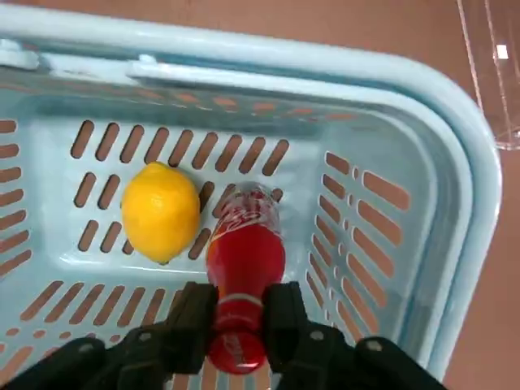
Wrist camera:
Looking at the yellow fruit, how wide is it in cm?
7.0

From where this photo was taken, how far away is the yellow fruit in cm?
24.6

For this image, determine the depth of the basket. Answer in cm.
18.3

